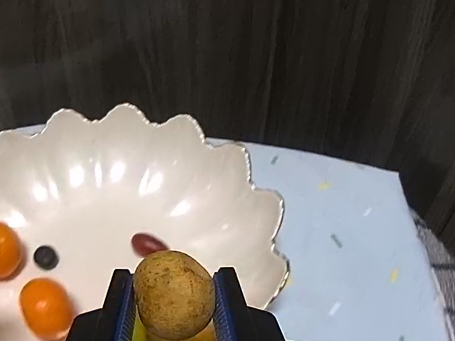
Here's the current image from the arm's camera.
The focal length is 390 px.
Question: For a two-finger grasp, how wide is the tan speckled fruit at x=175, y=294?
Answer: 22 mm

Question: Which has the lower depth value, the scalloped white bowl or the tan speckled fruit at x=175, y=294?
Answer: the tan speckled fruit

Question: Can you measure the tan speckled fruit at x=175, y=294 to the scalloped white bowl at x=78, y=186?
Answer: 273 mm

